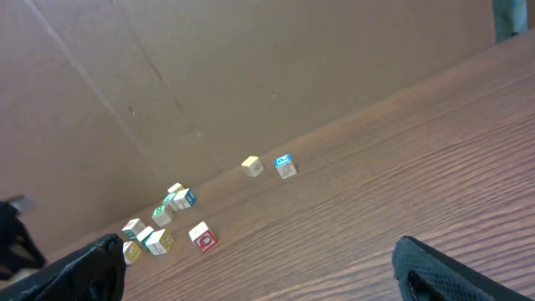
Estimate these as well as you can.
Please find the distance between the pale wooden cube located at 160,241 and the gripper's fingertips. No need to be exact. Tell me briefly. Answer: 433 mm away.
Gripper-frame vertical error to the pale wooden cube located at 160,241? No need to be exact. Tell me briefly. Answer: Go 268 mm down.
